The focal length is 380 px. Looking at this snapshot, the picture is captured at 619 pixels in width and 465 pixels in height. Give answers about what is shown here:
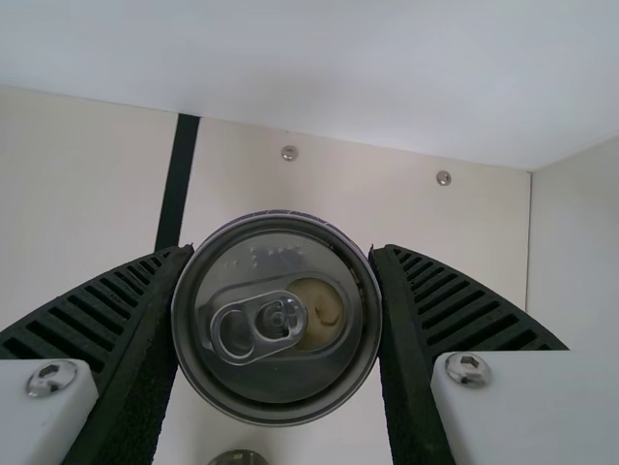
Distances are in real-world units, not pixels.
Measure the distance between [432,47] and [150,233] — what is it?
0.240 meters

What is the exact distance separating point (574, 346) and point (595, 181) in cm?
12.4

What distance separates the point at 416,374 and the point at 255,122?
0.930ft

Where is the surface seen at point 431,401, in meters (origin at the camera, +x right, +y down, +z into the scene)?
(0.021, 0.029, 0.065)

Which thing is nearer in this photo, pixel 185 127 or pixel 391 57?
pixel 391 57

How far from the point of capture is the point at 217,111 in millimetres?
309

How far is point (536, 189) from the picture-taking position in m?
0.341

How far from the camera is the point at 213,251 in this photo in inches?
3.90

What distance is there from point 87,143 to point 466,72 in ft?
0.945

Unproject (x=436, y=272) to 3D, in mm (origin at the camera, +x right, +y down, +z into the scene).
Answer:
(33, 11, 100)

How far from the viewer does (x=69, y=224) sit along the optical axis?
29.8cm

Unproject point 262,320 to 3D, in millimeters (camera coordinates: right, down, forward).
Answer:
(-12, 22, 94)

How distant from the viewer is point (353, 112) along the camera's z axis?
0.284 m

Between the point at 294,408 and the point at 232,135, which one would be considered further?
the point at 232,135

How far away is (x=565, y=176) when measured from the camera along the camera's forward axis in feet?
1.015

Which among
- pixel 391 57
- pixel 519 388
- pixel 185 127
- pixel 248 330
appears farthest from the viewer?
pixel 185 127

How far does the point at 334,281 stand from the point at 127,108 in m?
0.293

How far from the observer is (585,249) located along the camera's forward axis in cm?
28.2

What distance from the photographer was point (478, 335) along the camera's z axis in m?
0.078

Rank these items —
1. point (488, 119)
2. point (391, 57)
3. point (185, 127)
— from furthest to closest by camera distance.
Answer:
point (185, 127), point (488, 119), point (391, 57)

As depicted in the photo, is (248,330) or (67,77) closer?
(248,330)

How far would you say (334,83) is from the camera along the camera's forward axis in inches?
9.82

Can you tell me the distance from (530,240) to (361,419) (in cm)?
21.5
